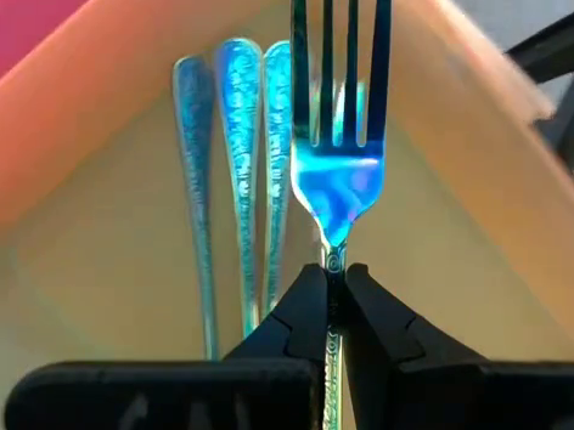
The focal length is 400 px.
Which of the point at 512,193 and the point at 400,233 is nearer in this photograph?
the point at 512,193

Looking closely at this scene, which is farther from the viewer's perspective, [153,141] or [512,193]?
[153,141]

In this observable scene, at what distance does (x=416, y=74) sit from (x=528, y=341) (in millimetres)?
141

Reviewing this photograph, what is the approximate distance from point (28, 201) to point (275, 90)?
0.115 metres

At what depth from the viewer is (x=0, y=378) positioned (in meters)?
0.173

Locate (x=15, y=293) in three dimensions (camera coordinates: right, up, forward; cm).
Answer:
(-11.9, -3.4, 17.4)

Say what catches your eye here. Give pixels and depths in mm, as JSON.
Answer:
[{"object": "tan tray", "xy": [108, 275], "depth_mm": 177}, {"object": "blue fork", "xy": [345, 141], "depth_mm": 102}]

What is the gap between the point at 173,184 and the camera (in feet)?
0.575

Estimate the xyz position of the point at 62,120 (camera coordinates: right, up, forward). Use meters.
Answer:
(-0.090, 0.038, 0.161)

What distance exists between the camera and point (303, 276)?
0.096 meters

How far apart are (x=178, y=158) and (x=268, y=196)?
43mm

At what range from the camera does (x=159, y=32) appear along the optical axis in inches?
6.38

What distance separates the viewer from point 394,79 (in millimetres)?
147

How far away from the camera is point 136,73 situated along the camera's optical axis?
0.165 m

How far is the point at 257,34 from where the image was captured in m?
0.171

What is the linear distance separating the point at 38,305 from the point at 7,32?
0.116 m

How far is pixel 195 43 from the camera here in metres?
0.169
